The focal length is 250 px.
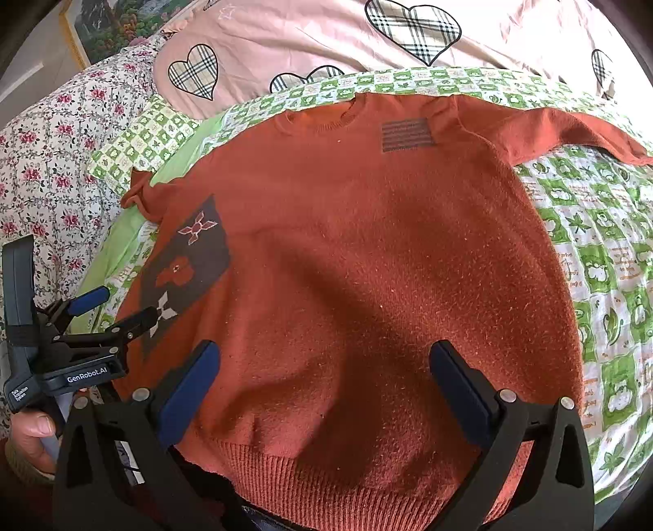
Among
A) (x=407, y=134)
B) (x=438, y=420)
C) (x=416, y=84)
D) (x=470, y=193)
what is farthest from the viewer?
(x=416, y=84)

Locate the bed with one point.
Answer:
(604,253)

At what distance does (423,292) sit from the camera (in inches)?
6.19

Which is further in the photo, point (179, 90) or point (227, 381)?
point (179, 90)

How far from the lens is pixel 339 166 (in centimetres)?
29.4

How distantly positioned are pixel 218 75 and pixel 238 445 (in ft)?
2.56

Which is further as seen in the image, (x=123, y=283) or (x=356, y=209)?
(x=123, y=283)

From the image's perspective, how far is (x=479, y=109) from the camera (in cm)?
25.8

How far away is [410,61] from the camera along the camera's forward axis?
1.285 feet

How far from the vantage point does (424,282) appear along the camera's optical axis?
162 mm

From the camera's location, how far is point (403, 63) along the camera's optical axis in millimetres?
401

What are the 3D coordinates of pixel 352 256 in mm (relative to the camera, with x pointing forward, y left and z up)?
(200, -23, 10)

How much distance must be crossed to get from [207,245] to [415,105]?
37.1cm

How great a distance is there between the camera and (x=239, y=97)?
0.56m

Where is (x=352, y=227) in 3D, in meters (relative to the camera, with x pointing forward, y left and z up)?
(0.230, -0.027, 0.039)

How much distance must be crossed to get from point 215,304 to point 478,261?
8.64 inches

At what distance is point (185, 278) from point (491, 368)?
29.1 centimetres

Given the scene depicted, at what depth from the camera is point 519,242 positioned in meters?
0.14
